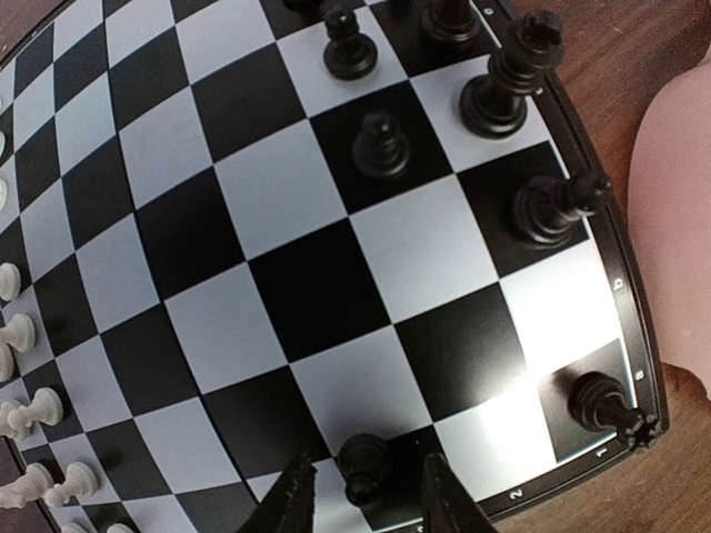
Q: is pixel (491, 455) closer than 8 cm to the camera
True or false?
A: false
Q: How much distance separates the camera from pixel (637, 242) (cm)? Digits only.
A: 10.5
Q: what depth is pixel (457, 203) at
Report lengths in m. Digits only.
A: 0.098
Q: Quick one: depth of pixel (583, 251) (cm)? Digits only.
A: 9.6
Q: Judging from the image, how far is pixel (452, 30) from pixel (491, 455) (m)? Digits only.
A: 0.124
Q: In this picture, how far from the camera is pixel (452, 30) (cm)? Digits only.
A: 8.8
